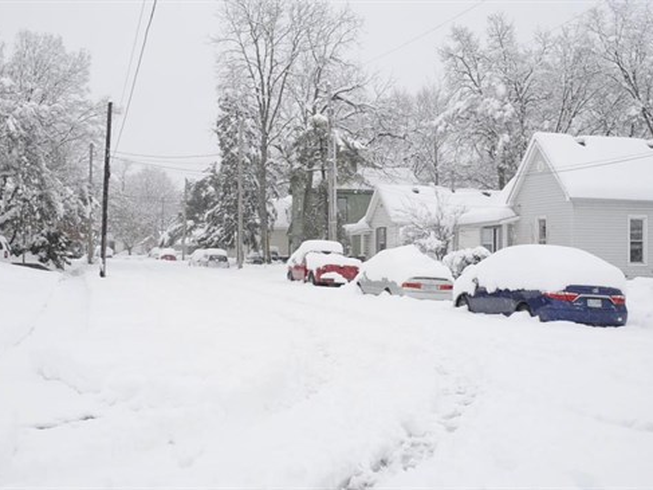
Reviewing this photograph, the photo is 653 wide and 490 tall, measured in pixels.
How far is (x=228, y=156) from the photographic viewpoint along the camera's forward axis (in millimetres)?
50894

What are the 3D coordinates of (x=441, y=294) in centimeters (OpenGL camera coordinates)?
(313, -135, -1774)

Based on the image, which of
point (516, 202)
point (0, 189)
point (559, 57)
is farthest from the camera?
point (559, 57)

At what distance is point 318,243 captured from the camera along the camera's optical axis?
27281mm

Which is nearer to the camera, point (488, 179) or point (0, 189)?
point (0, 189)

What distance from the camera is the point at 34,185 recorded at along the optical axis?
108ft

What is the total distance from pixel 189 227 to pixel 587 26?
126 ft

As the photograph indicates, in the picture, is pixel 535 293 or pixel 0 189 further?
pixel 0 189

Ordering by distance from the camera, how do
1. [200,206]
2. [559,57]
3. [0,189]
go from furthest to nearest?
[200,206] > [559,57] > [0,189]

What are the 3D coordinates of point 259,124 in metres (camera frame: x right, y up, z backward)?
(-4.70, 8.46, -45.43)

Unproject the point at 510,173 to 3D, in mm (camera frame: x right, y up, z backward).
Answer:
(12786, 4949, -45567)

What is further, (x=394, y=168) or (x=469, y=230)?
(x=394, y=168)

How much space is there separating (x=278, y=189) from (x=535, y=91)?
2234cm

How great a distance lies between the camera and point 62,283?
80.7 feet

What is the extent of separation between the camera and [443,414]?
628cm

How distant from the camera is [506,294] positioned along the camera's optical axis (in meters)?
13.5

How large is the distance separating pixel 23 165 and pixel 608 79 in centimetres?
3598

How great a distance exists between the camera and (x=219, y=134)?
51.5m

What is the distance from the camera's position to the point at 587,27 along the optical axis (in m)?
42.8

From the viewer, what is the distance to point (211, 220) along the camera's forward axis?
5329 cm

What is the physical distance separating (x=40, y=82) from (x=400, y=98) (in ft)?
94.9

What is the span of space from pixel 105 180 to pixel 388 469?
2733cm

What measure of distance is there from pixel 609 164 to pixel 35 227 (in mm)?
27748
